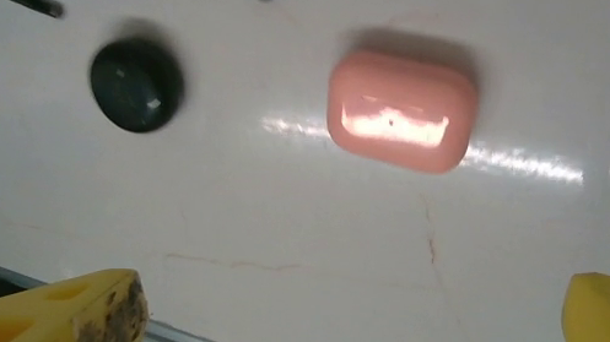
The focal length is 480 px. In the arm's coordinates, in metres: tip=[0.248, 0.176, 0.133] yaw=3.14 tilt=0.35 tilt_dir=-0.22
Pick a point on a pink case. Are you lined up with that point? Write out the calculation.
Pink case: pixel (400, 112)
Where the gripper would land: (442, 114)
Gap right in the image ~ -0.016 m
Gap up in the image ~ -0.001 m
Image right, in the arm's axes = (cos(yaw), sin(yaw)) = (cos(3.14), sin(3.14)) = (-1.000, 0.002)
Image up, in the arm's axes = (-sin(yaw), cos(yaw)) = (-0.002, -1.000)
Move = gap right * image right + gap up * image up = -0.016 * (-1.000, 0.002) + (-0.001) * (-0.002, -1.000) = (0.016, 0.001) m
Target = tip + move = (0.248, 0.176) + (0.016, 0.001) = (0.264, 0.177) m
Length of the move = sqrt(0.016**2 + 0.001**2) = 0.016 m
Lined up (within 0.02 m)? 0.016 < 0.02, so yes
